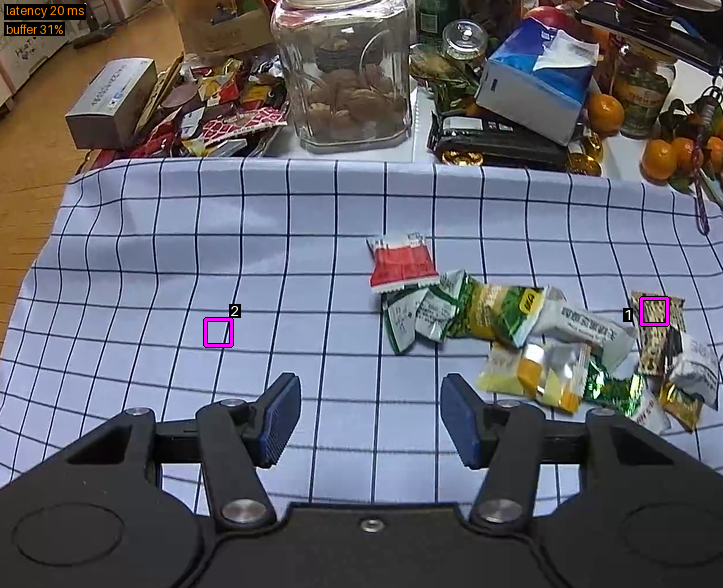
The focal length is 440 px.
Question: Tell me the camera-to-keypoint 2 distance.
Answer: 331 mm

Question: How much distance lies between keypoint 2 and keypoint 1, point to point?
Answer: 342 mm

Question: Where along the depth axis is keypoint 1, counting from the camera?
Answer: 280 mm

